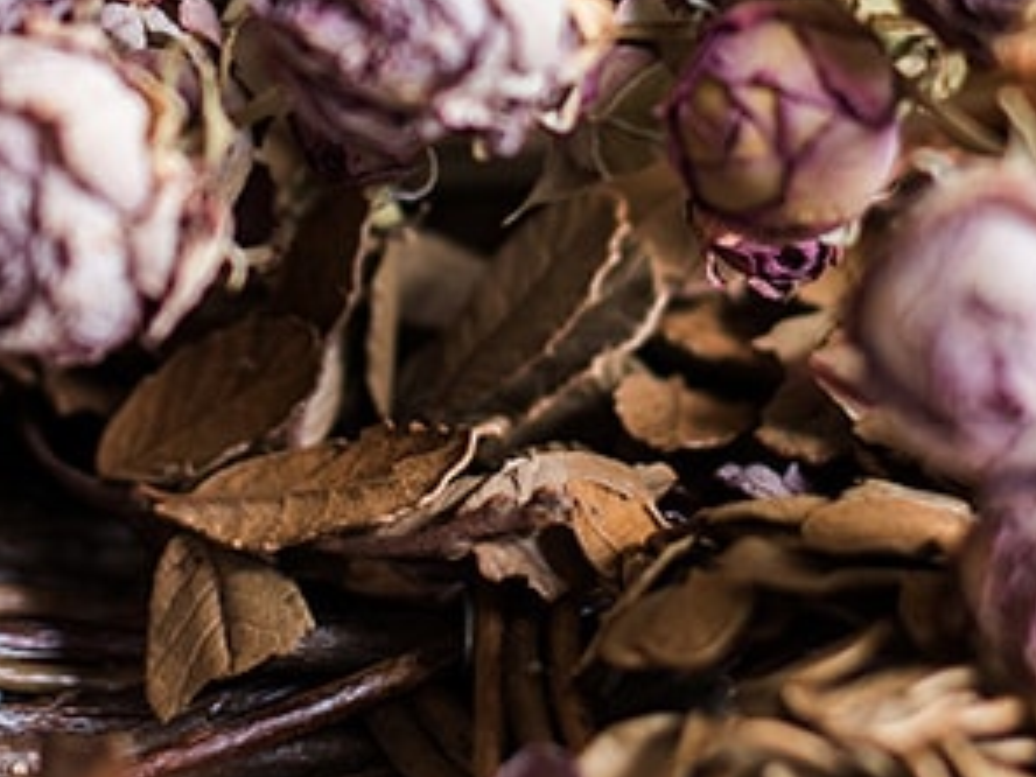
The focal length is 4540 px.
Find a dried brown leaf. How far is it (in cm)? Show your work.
Location: (327, 488)
Edge pixels: (169, 519), (474, 453)
Size in the image = √((474 - 169)² + (519 - 453)²) = 312 px
Actual size ≈ 2.7 cm
Depth = focal length × actual size / size in the image = 4540 × 2.7 / 312 = 39.3 cm
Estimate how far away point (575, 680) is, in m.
0.390
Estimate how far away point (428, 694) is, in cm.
40.2
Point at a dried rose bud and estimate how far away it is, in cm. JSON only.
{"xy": [1016, 330], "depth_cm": 32.8}
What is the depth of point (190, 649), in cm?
38.9
